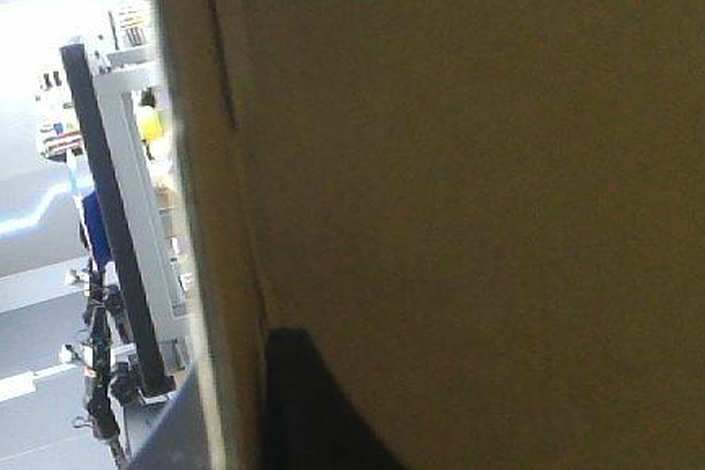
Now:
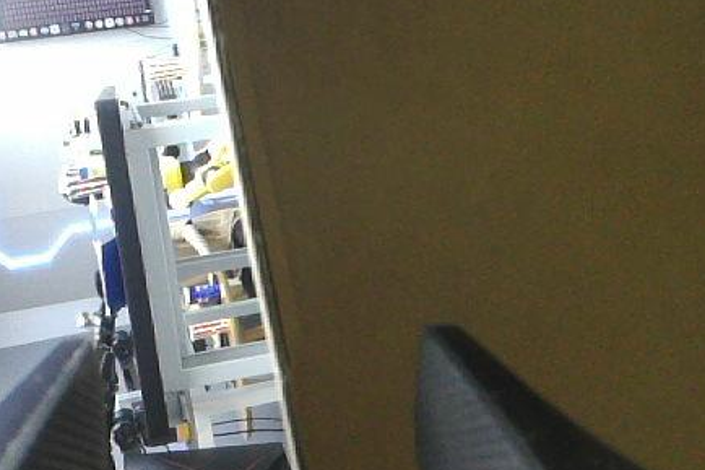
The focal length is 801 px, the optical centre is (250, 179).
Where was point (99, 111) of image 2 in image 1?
[65, 57]
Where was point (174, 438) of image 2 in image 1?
[173, 386]
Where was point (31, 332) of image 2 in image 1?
[24, 296]
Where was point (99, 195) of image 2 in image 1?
[77, 151]
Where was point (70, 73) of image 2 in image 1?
[39, 30]
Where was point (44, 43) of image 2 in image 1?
out of view
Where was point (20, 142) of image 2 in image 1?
out of view
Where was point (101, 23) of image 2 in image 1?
out of view
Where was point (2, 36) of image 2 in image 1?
out of view
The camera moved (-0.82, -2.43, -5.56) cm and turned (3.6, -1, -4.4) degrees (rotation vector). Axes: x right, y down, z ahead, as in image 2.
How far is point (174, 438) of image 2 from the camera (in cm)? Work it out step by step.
Same point in image 1: (173, 386)
Lens distortion: small
With the camera's turn undone = (173, 386) rotated by (-3.6, 1, 4.4) degrees = (168, 434)
Parallax in x = 168 − 174 = -6 px, too small to triangulate
Depth ≈ 175.9 cm
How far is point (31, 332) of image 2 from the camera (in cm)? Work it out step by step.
Same point in image 1: (24, 296)
Lens distortion: small
With the camera's turn undone = (24, 296) rotated by (-3.6, 1, 4.4) degrees = (26, 330)
Parallax in x = 26 − 31 = -5 px, too small to triangulate
Depth ≈ 503.3 cm
